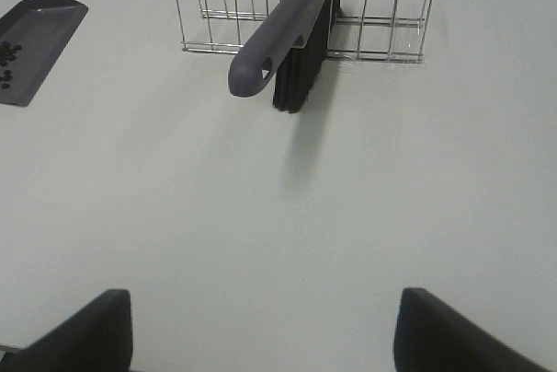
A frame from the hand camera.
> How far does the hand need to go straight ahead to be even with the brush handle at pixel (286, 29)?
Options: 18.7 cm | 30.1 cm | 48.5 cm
30.1 cm
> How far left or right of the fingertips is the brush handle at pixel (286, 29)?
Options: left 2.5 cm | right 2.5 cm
right 2.5 cm
